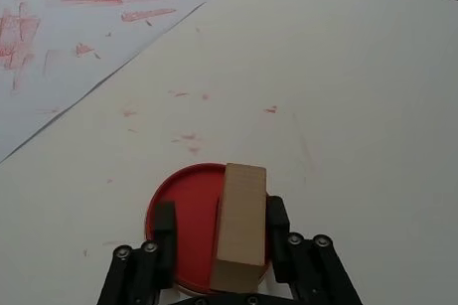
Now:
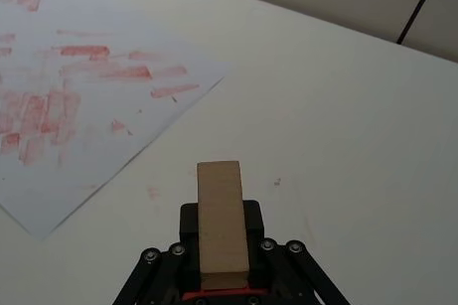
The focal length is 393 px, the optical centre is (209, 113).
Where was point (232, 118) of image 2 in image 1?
[215, 42]
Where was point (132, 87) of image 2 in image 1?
[100, 11]
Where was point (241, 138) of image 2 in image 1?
[226, 62]
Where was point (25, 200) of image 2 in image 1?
out of view
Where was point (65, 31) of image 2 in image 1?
out of view
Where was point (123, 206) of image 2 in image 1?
[91, 131]
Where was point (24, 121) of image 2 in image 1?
out of view
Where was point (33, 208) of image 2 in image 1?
out of view
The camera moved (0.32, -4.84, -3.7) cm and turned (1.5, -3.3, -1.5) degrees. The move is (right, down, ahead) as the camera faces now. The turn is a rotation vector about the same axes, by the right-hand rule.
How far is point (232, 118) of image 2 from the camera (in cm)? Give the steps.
Same point in image 1: (215, 42)
Lens distortion: small
With the camera's turn undone = (215, 42) rotated by (-1.5, 3.3, 1.5) degrees = (239, 53)
Parallax in y = 53 - 118 = -65 px
Pixels from centre = 53 - 113 = -60 px
Depth = (focal length * move down - pixels from centre * move ahead) / parallax = (393 * (-4.84) - (-60) * (-3.7)) / (-65) = (-1902.12 - 222) / (-65) = -2124.12 / (-65) = 32.7 cm
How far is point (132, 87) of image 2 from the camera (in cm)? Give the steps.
Same point in image 1: (100, 11)
Lens distortion: small
With the camera's turn undone = (100, 11) rotated by (-1.5, 3.3, 1.5) degrees = (127, 21)
Parallax in y = 21 - 87 = -66 px
Pixels from centre = 21 - 113 = -92 px
Depth = (focal length * move down - pixels from centre * move ahead) / parallax = (393 * (-4.84) - (-92) * (-3.7)) / (-66) = (-1902.12 - 340.4) / (-66) = -2242.52 / (-66) = 34.0 cm
